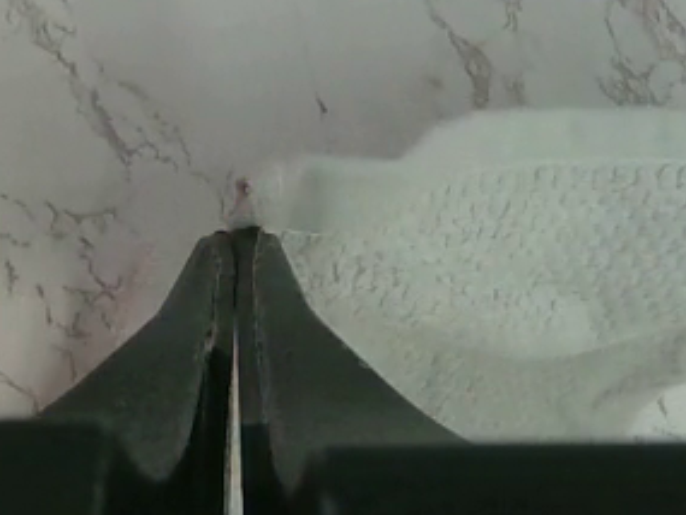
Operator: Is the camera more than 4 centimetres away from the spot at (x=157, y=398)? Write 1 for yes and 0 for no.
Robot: 1
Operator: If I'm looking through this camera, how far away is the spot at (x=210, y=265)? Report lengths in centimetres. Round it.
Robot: 13 centimetres
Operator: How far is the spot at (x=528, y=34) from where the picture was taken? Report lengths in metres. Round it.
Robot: 0.38 metres
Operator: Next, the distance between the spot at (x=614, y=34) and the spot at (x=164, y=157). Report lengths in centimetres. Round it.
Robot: 21 centimetres
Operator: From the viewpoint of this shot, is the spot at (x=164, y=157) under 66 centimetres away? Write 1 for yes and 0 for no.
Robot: 1
